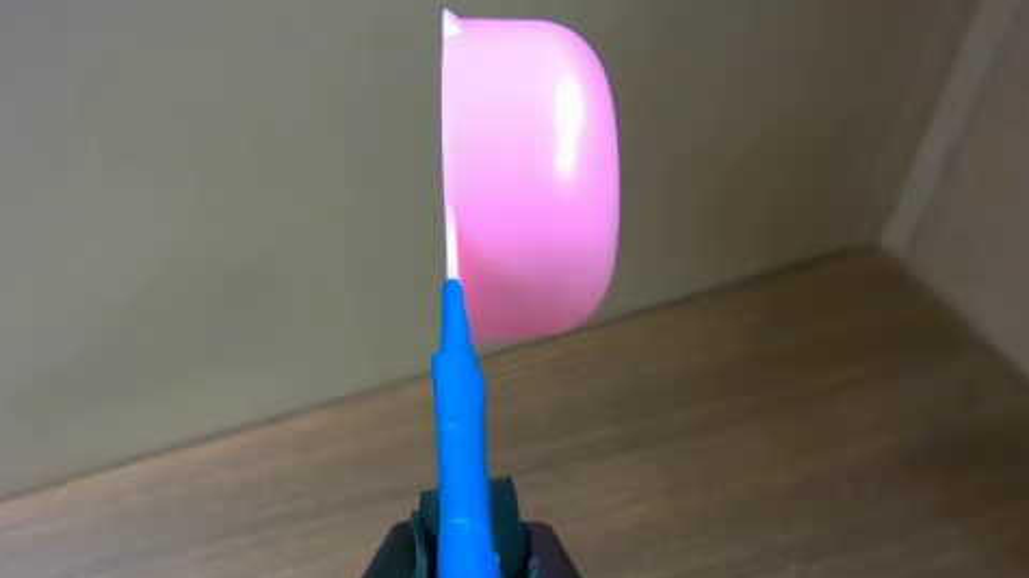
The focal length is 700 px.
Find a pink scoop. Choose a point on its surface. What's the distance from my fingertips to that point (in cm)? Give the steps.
Where the fingertips would meet: at (474, 557), depth ≈ 9.5 cm
Pink scoop: at (529, 126), depth ≈ 13.3 cm
Ahead = object depth - fingertip depth = 13.3 - 9.5 = 3.8 cm
Right of the fingertips ≈ 1.0 cm
Down from the fingertips ≈ -6.8 cm
Distance = √(ahead² + right² + down²) = √(3.8² + 1.0² + (-6.8)²) = 7.9 cm
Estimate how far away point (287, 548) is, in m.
0.529
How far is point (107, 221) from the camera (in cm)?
44.9
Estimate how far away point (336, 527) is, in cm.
53.8
